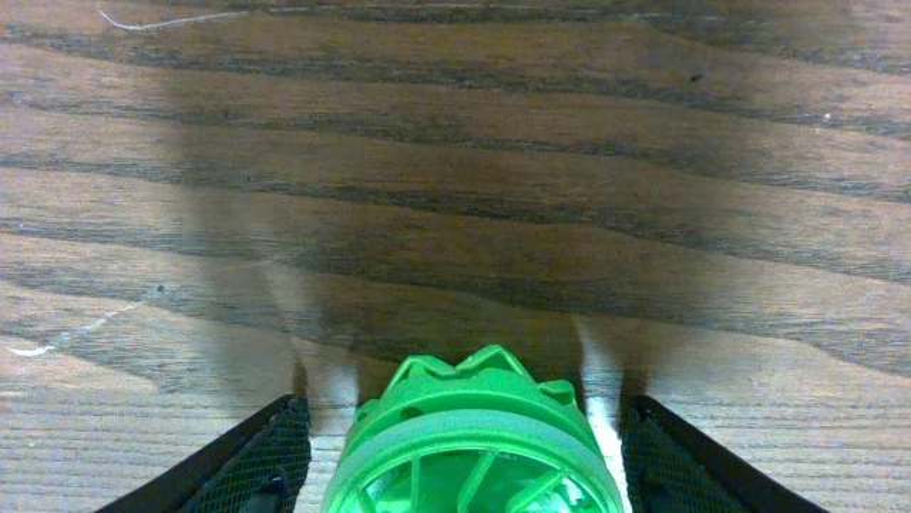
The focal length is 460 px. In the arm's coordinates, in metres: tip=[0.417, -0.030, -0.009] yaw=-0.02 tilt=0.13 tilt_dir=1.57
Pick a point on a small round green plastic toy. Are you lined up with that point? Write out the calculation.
Small round green plastic toy: pixel (473, 442)
Spot straight below the gripper: (455, 421)
Offset right in the image ≈ 0.003 m
Offset up in the image ≈ 0.014 m (measured in the arm's xy plane; from this camera angle, the point appears below the landing spot)
Image right, in the arm's axes = (cos(yaw), sin(yaw)) = (cos(-0.02), sin(-0.02)) = (1.000, -0.020)
Image up, in the arm's axes = (-sin(yaw), cos(yaw)) = (0.020, 1.000)
Move = offset right × image right + offset up × image up = 0.003 × (1.000, -0.020) + 0.014 × (0.020, 1.000) = (0.003, 0.014) m
Target = tip + move = (0.417, -0.030) + (0.003, 0.014) = (0.420, -0.016) m
Length of the move = √(0.003² + 0.014²) = 0.014 m
Lined up (within 0.02 m)? 0.014 < 0.02, so yes
